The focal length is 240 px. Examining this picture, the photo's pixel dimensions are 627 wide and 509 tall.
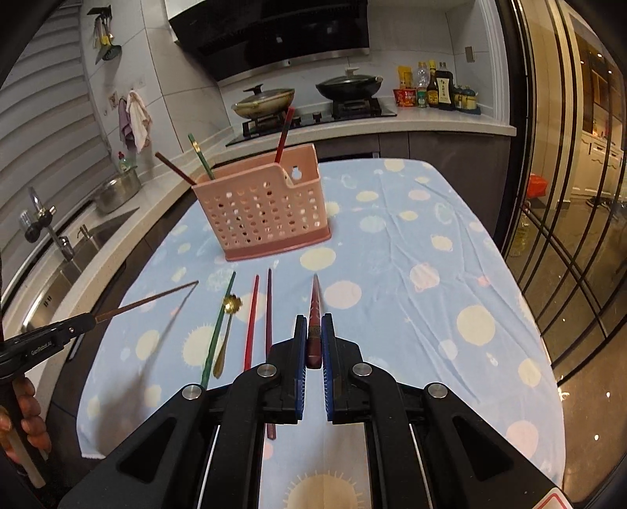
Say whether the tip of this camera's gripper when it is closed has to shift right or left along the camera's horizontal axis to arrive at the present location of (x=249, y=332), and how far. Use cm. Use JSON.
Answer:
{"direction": "left", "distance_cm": 8.2}

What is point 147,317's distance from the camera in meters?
0.335

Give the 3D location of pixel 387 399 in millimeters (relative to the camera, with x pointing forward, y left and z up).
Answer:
(61, -21, -40)

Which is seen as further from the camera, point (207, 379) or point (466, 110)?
point (466, 110)

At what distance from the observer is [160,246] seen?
51.4 cm

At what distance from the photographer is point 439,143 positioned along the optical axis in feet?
2.605

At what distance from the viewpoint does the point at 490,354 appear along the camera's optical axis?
0.652 feet

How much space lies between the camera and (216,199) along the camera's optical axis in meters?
0.325

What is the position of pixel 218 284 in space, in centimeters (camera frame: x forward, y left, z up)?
(36.1, 15.2, -3.4)

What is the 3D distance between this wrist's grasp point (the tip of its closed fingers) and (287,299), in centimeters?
19.1

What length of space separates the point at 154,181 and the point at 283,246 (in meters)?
0.913

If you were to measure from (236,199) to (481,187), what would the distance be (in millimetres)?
1072

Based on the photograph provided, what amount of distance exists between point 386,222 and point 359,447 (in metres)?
0.337

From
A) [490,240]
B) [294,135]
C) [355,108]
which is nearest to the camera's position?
[490,240]

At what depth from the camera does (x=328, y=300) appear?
303mm

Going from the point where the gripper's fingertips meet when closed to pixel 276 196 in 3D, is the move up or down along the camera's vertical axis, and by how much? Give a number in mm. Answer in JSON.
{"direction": "up", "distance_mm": 131}

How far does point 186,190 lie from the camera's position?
0.732 m

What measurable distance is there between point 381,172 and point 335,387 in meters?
0.566

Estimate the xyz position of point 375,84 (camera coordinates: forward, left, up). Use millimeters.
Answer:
(830, -264, 782)

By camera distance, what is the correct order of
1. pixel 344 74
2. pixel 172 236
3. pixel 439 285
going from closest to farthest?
1. pixel 439 285
2. pixel 172 236
3. pixel 344 74

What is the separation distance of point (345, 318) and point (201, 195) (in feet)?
0.860

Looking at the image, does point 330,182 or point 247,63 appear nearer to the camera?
point 330,182

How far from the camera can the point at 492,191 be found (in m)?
0.892

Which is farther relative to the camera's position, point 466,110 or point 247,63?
point 247,63

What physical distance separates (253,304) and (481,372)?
0.953 feet

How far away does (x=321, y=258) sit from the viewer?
1.190 ft

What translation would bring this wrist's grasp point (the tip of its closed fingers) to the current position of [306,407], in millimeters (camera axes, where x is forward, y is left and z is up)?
(78, 10, -104)
